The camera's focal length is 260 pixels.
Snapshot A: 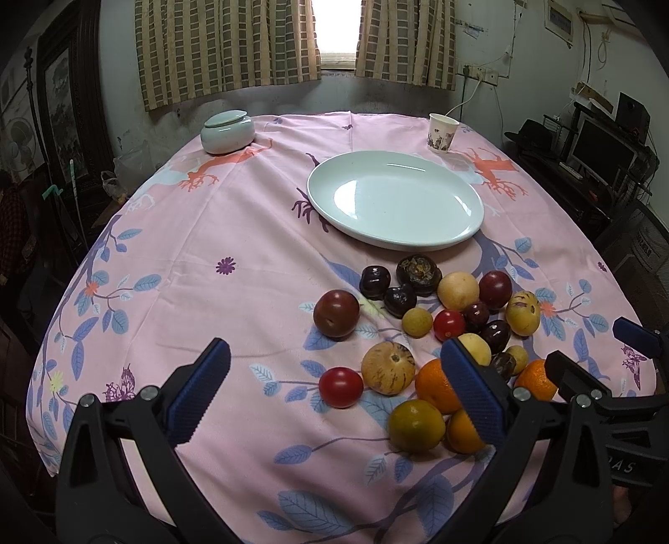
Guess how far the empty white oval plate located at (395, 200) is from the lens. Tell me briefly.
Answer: The depth is 14.5 inches.
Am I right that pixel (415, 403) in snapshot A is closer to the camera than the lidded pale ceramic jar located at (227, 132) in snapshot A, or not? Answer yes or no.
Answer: Yes.
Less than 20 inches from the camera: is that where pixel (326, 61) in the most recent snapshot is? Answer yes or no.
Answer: No.
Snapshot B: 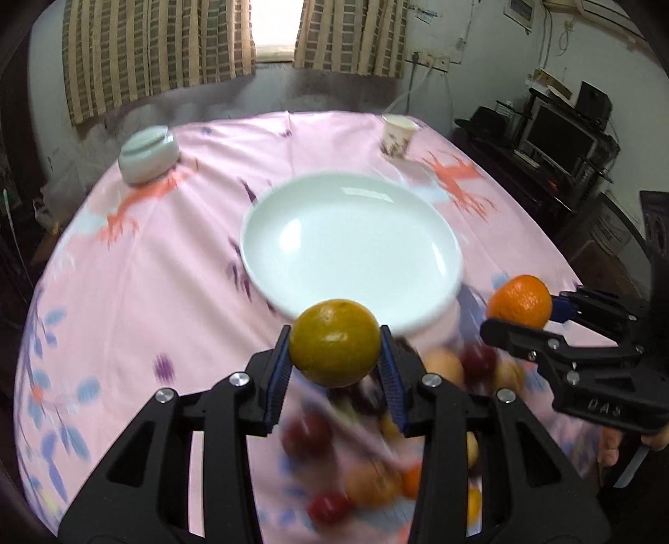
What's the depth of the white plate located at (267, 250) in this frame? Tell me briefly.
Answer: I'd say 11.2 inches.
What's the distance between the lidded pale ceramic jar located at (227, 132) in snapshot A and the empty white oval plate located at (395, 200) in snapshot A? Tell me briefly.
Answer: It's about 16.4 inches.
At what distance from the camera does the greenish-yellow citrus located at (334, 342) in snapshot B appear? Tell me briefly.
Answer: Somewhere near 3.7 inches.
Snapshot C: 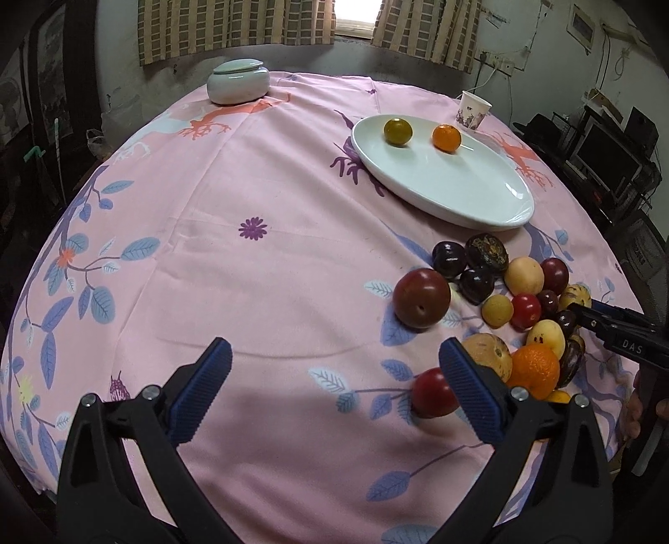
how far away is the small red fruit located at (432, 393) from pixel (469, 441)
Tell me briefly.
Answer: Best guess: 2.0 inches.
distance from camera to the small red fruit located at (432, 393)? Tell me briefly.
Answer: About 4.8 inches from the camera.
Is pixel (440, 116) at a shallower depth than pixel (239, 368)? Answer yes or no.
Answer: No.
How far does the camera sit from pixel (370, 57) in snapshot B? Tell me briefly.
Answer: Its depth is about 29.1 inches.
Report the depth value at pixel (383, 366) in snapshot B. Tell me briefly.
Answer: 3.9 inches from the camera.
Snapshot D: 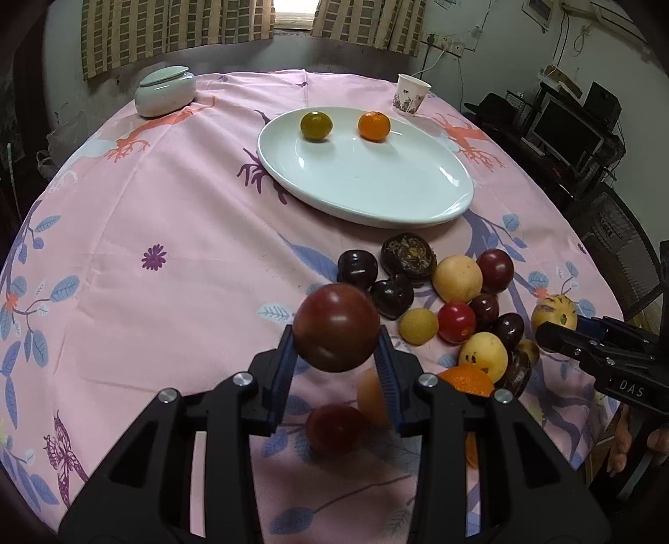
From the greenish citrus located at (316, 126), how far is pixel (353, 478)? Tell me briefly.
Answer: They're about 13.7 inches apart.
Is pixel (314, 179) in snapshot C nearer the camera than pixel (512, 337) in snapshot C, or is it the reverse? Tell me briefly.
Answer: Should be pixel (512, 337) in snapshot C.
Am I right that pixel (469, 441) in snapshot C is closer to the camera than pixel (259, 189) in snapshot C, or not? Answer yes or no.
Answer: Yes.
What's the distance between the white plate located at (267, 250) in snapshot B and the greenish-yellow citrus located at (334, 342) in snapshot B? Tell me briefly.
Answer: Best guess: 8.3 inches.
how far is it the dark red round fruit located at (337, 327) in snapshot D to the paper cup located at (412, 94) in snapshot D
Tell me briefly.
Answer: About 20.0 inches.
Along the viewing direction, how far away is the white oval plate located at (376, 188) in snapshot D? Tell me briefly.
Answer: 10.6 inches or so.
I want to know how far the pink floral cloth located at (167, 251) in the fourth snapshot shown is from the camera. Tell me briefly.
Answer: That's 7.3 inches.
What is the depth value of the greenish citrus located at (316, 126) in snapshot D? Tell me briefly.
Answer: 11.4 inches from the camera.
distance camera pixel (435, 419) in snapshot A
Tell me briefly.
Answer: The depth is 5.5 inches.
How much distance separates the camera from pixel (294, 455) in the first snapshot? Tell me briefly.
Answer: Pixel (294, 455) in the first snapshot sits about 5.7 inches away.
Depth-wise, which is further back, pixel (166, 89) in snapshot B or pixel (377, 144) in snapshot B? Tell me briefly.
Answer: Pixel (166, 89) in snapshot B is further away.
